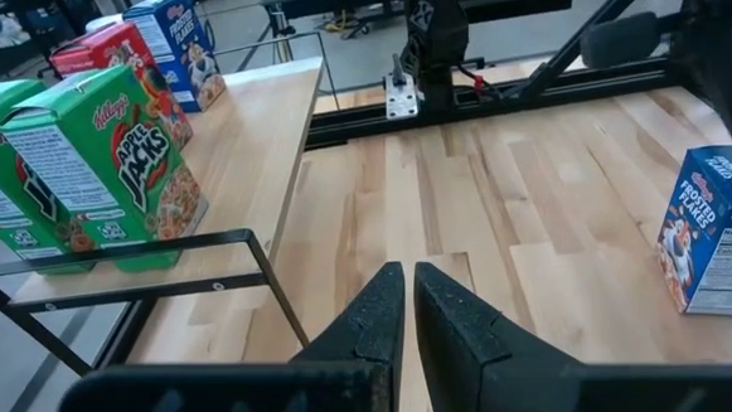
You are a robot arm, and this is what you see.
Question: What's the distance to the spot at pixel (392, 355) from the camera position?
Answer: about 6.1 cm

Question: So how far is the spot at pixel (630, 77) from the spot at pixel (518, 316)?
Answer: about 46.8 cm

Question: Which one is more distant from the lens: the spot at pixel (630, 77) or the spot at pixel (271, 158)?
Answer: the spot at pixel (630, 77)

